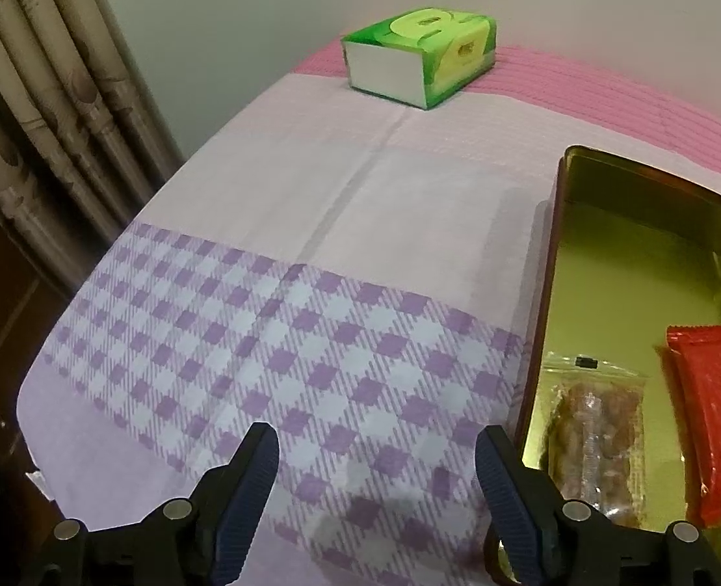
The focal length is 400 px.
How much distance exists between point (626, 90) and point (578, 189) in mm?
248

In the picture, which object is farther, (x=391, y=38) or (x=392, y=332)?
(x=391, y=38)

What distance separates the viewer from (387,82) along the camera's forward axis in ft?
1.10

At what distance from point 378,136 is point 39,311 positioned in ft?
3.12

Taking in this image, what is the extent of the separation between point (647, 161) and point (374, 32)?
0.27 m

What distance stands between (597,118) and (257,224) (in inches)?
12.64

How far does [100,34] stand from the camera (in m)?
0.58

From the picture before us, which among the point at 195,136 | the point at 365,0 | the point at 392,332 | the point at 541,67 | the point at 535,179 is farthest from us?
the point at 195,136

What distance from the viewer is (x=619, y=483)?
12.4 cm

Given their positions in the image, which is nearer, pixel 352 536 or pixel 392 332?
pixel 352 536

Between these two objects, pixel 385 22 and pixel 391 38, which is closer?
pixel 391 38

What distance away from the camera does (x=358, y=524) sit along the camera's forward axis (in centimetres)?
15.2

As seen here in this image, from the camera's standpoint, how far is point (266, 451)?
0.10 metres

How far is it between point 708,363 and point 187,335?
30.3cm

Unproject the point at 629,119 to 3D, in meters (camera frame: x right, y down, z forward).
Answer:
(0.262, -0.180, 0.306)

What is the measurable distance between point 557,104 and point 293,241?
28.6 centimetres

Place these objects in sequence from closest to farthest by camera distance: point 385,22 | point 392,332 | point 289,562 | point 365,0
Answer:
1. point 289,562
2. point 392,332
3. point 385,22
4. point 365,0

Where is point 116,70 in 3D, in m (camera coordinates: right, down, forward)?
(-0.528, -0.493, 0.652)

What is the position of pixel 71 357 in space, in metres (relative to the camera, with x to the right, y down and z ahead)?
(-0.209, 0.041, 0.232)

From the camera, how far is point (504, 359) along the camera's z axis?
188mm

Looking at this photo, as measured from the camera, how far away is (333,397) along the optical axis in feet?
0.62

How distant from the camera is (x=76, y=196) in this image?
26.62 inches

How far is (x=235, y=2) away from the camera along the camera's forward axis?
0.50 meters
